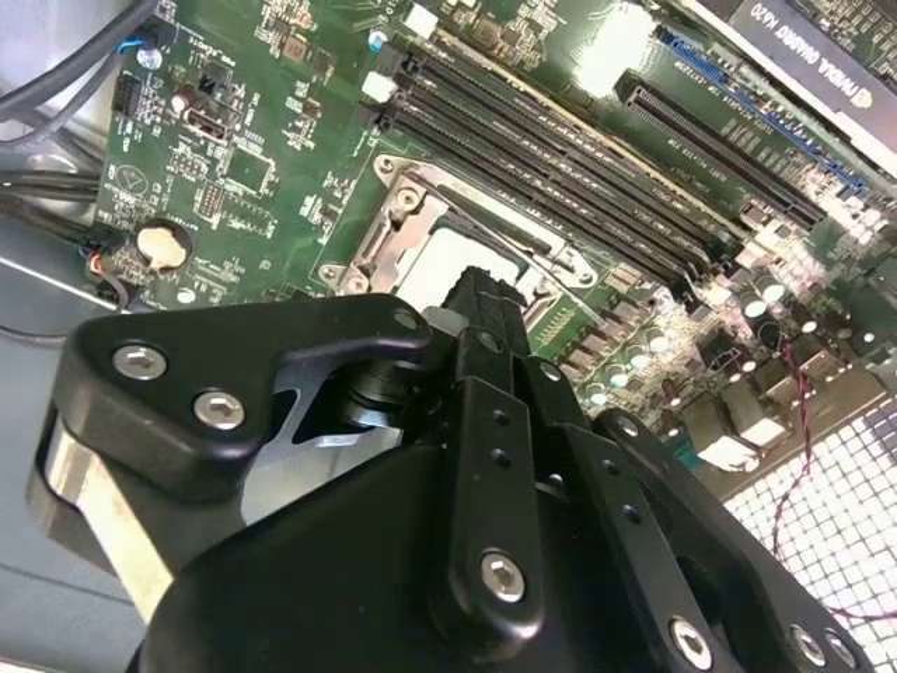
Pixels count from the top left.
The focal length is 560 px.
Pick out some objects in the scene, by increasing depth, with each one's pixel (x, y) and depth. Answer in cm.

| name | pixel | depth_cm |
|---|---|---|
| black cable | [38, 91] | 15.0 |
| black cable | [38, 135] | 15.3 |
| green computer motherboard | [622, 166] | 20.0 |
| black cable | [30, 338] | 21.7 |
| black cable | [65, 139] | 22.2 |
| black cable | [21, 177] | 22.8 |
| black cable | [62, 194] | 23.2 |
| black cable | [18, 209] | 24.4 |

